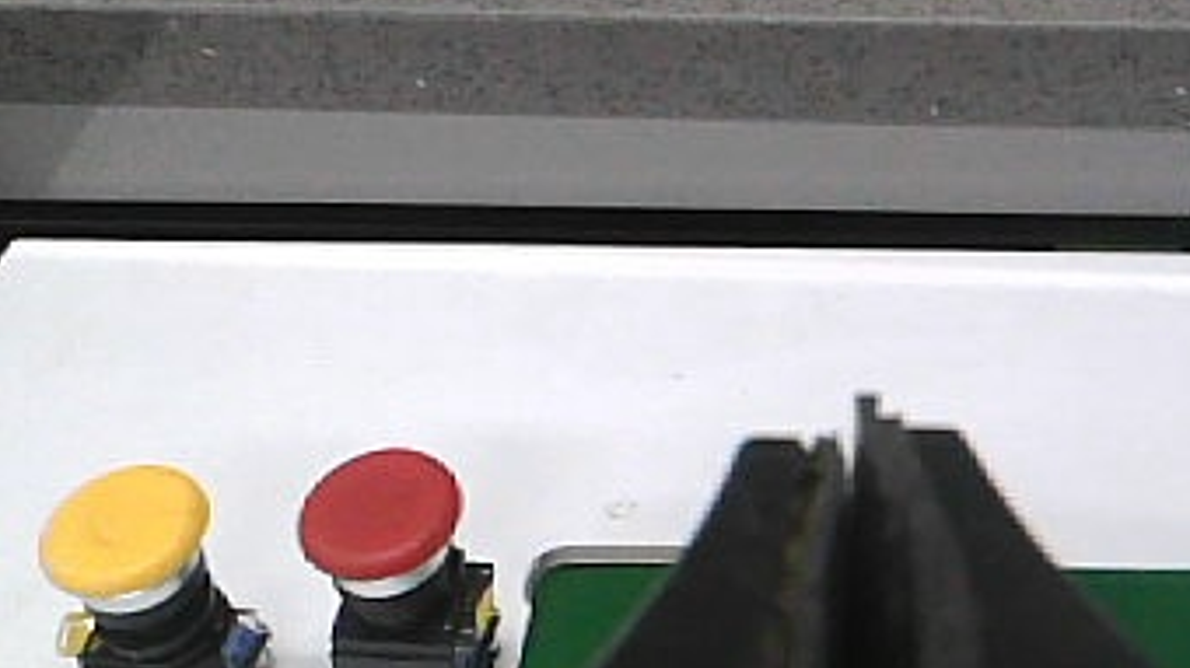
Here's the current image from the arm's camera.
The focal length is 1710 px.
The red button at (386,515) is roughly 1.5 inches across.
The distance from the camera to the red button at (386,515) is 16.4 inches.
